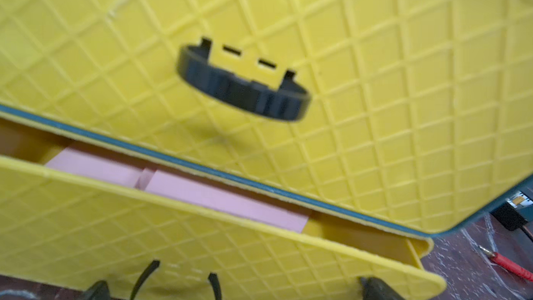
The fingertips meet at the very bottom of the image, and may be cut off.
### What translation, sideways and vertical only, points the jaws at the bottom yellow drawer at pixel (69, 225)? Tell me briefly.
Slide 56 millimetres left and 26 millimetres up.

